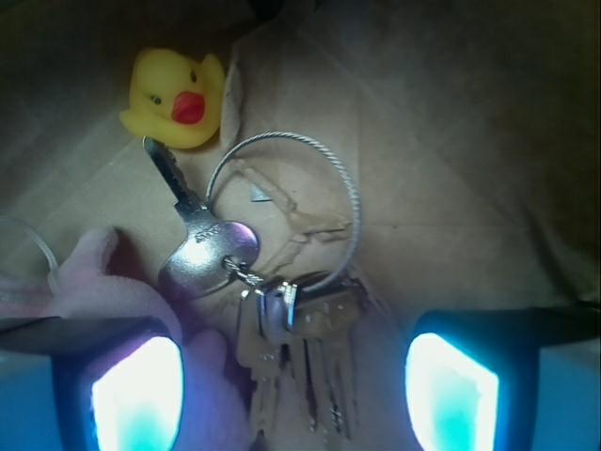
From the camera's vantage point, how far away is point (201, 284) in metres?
0.10

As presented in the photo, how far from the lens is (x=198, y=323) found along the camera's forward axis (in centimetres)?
10.1

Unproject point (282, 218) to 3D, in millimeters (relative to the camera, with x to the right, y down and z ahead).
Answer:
(-1, -4, 107)

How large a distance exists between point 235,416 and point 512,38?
0.14 meters

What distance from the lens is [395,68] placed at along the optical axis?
10.7cm

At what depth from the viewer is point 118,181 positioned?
0.10 meters

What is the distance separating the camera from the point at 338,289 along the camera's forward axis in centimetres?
10.3

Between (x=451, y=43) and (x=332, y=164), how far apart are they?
55mm

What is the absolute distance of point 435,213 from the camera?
11.0 cm

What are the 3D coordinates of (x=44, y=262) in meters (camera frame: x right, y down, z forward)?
(-0.081, 0.011, 0.099)

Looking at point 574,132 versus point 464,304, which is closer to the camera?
point 574,132

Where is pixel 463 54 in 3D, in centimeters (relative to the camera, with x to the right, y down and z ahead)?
(5.7, -5.7, 9.5)

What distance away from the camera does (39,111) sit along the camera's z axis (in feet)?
0.31

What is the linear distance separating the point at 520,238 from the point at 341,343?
0.252 ft

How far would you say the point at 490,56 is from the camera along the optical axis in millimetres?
90

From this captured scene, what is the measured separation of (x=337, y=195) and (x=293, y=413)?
0.07 meters

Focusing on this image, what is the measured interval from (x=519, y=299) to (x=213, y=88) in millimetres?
127

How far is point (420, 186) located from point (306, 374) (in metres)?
0.08

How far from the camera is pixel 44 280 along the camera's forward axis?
9.8 centimetres
